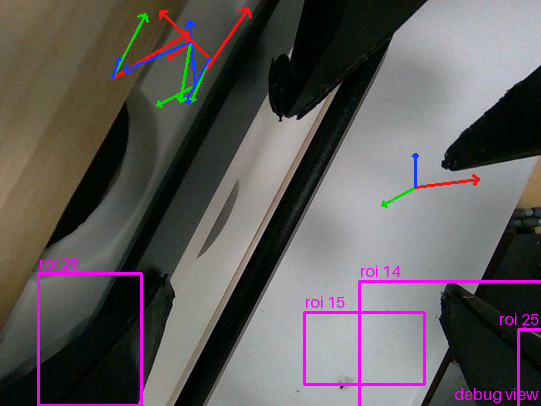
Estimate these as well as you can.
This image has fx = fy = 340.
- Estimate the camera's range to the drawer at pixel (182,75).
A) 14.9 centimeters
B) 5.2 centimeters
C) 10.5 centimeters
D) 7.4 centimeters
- D)
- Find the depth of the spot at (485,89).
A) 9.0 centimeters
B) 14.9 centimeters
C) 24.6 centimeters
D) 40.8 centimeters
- C)
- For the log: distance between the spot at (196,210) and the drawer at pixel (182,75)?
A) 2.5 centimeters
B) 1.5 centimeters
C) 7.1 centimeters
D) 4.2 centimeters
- D)
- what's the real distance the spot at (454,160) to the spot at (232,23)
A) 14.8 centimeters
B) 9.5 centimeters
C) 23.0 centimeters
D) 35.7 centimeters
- B)
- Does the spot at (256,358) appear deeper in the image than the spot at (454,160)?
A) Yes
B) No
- A)
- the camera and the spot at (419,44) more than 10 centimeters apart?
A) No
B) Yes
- B)
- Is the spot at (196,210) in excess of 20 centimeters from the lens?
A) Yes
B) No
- B)
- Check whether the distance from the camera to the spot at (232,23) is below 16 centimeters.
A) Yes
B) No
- A)
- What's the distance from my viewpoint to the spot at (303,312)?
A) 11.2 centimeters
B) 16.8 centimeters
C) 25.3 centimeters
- C)
